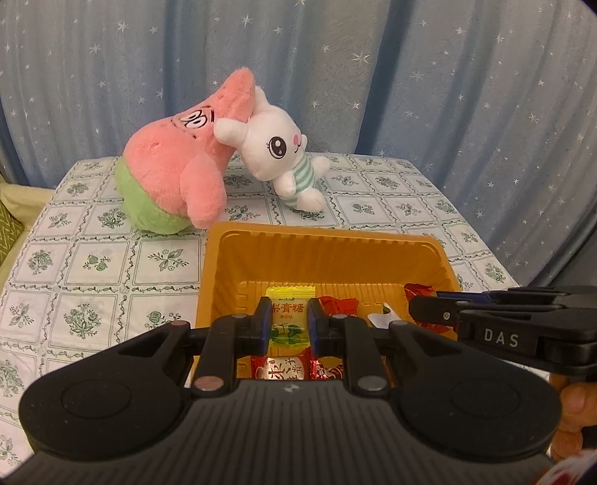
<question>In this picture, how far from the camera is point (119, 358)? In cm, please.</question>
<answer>6.2 centimetres.</answer>
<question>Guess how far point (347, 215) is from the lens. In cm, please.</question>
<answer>43.6 centimetres.</answer>
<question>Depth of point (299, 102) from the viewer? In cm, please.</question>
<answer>58.3 centimetres.</answer>
